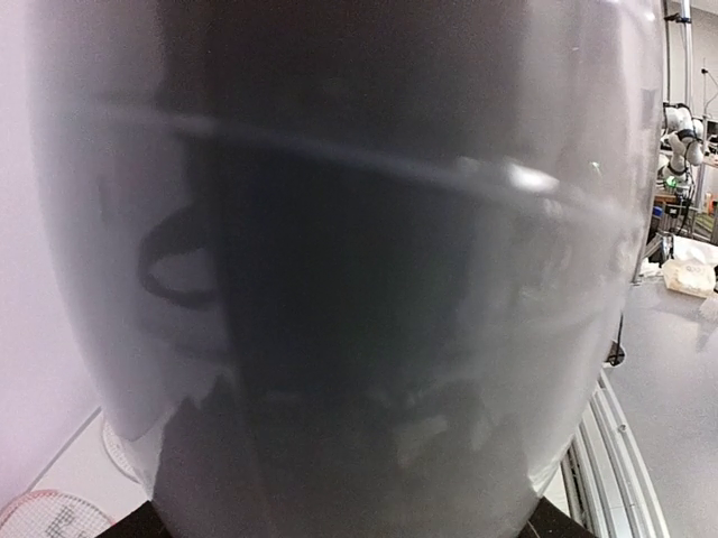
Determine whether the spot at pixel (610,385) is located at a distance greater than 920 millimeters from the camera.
Nope

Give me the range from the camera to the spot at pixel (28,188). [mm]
425 millimeters

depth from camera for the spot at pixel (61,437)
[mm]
456 millimeters

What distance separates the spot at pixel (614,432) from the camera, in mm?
394 millimeters

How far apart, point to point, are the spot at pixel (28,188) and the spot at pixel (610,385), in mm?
936 millimeters

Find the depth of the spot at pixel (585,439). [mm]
400 millimeters

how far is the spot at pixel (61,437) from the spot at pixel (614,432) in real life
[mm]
832 millimeters

